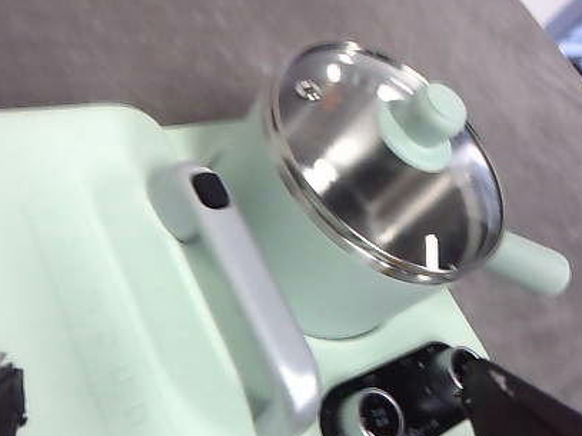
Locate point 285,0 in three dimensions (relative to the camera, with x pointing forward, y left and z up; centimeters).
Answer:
(66.9, 0.6, 22.2)

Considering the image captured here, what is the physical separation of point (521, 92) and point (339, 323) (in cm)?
56.5

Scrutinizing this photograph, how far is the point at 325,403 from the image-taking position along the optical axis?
36.0cm

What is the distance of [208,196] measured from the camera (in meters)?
0.302

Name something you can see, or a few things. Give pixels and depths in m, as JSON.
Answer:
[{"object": "steel handle", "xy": [242, 298], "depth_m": 0.285}, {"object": "flat cover", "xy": [7, 268], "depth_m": 0.274}, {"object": "lid", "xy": [385, 153], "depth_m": 0.341}]

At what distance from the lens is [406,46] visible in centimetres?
74.7

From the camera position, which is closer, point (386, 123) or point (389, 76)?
point (386, 123)

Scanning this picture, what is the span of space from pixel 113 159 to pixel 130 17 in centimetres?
24.7

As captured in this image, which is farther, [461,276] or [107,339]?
[461,276]

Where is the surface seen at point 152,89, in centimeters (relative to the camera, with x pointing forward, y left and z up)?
(50.4, 10.9, 10.1)

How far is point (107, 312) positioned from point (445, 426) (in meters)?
0.223

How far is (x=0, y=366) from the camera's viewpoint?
25.1cm

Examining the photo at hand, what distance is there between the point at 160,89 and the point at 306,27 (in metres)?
0.214

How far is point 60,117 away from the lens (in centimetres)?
33.1

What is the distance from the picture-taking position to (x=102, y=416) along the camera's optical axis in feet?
0.853

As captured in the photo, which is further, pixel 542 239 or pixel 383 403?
pixel 542 239

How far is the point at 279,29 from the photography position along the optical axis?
637 millimetres

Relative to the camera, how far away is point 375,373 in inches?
15.31
